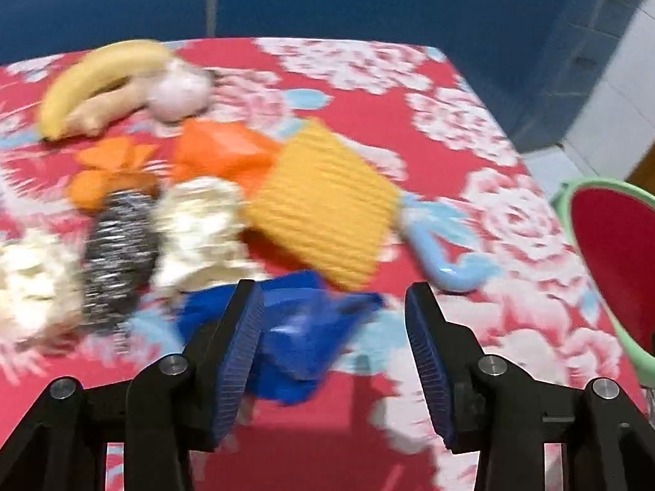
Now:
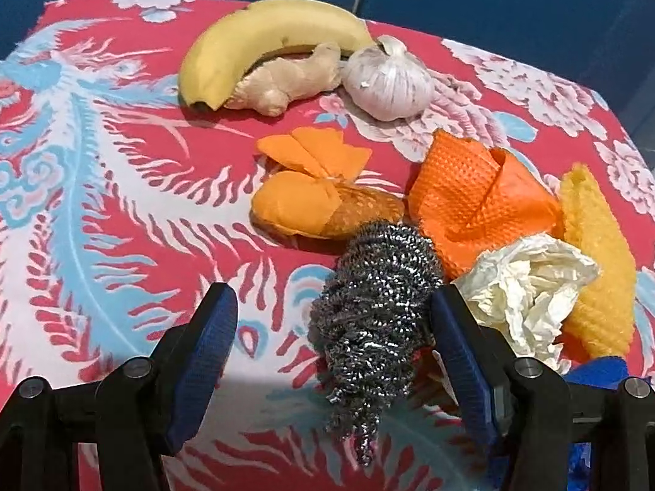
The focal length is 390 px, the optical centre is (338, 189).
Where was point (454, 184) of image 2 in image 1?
[190, 156]
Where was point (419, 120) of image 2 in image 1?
[206, 113]
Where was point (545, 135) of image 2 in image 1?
[342, 99]
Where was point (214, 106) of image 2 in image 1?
[55, 138]
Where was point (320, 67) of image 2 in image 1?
[124, 93]
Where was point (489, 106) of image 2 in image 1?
[283, 87]
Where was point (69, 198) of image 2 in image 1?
out of view
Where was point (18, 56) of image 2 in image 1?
out of view
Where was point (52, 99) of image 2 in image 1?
out of view
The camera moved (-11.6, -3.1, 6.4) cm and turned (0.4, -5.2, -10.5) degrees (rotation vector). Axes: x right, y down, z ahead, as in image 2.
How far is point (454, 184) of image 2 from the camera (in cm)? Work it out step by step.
Same point in image 1: (190, 156)
Lens distortion: too large to triangulate
Depth by eye: about 16.8 cm
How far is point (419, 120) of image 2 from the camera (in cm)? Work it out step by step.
Same point in image 1: (206, 113)
Lens distortion: too large to triangulate
Depth by eye: about 24.0 cm
